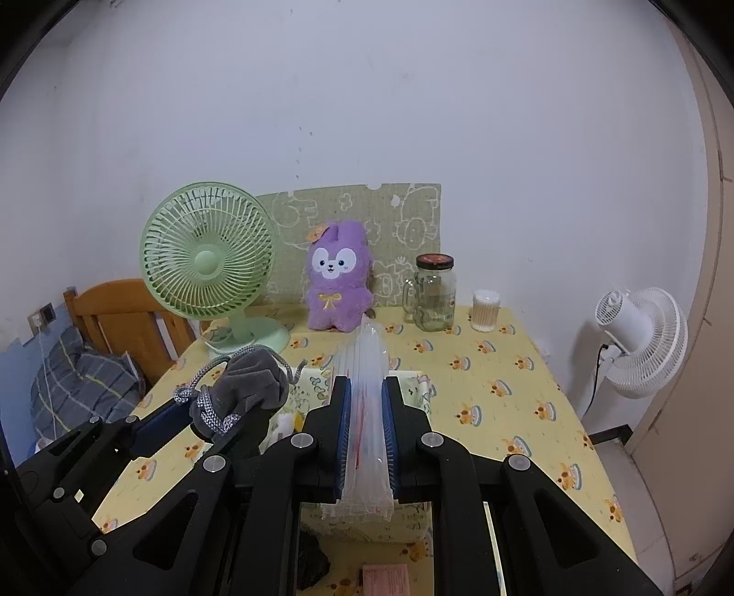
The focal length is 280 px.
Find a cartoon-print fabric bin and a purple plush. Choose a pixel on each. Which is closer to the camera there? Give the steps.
Cartoon-print fabric bin: at (408, 524), depth: about 17.3 cm
Purple plush: at (340, 259), depth: about 54.3 cm
Depths: 17.3 < 54.3
Closer to the camera: cartoon-print fabric bin
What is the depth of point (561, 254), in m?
0.56
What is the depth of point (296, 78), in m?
0.44
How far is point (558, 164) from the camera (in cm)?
46.9
